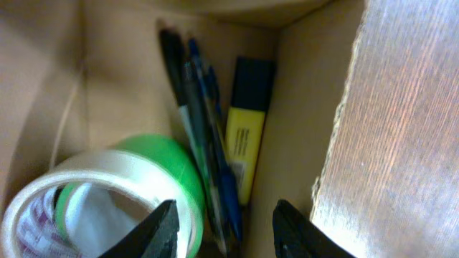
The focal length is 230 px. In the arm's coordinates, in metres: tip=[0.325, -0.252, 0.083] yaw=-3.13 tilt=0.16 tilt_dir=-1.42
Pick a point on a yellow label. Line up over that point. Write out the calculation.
Yellow label: pixel (244, 125)
Where the gripper would land: (231, 143)
Offset right in the image ≈ 0.010 m
Offset up in the image ≈ 0.014 m
Image right, in the arm's axes = (cos(yaw), sin(yaw)) = (cos(-3.13), sin(-3.13)) = (-1.000, -0.012)
Image up, in the arm's axes = (-sin(yaw), cos(yaw)) = (0.012, -1.000)
Move = offset right × image right + offset up × image up = 0.010 × (-1.000, -0.012) + 0.014 × (0.012, -1.000) = (-0.010, -0.014) m
New position = tip + move = (0.325, -0.252) + (-0.010, -0.014) = (0.315, -0.266) m
Distance to move = √((-0.010)² + (-0.014)²) = 0.017 m
Lined up already (within 0.02 m)? 0.017 < 0.02, so yes
